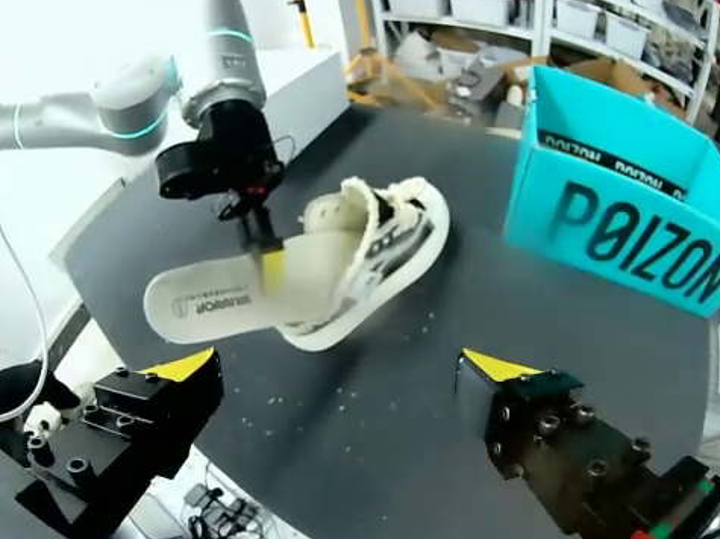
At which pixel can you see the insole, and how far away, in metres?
(211,305), 0.247 metres

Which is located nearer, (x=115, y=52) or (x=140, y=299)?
(x=140, y=299)

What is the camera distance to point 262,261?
269 millimetres

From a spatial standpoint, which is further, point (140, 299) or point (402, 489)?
point (140, 299)

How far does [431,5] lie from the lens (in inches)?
60.97

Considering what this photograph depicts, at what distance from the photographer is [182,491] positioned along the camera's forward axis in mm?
744

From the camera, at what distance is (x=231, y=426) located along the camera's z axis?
300 mm

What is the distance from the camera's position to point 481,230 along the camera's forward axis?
1.359 feet

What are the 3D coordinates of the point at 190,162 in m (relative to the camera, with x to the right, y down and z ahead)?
(-0.142, -0.088, 0.230)

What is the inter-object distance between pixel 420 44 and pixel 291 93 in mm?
2217

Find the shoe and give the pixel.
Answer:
(363,241)

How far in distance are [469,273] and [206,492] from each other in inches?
37.83

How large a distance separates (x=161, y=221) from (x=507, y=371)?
601 millimetres

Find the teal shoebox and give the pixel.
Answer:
(628, 209)

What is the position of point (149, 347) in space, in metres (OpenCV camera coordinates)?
(-0.287, 0.114, 0.363)

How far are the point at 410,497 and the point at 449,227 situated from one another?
1.096ft

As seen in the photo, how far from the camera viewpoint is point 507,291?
358 millimetres

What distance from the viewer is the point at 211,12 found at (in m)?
0.243

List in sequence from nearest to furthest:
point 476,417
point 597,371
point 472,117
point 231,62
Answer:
point 476,417 → point 231,62 → point 597,371 → point 472,117

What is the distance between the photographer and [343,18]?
5.800ft
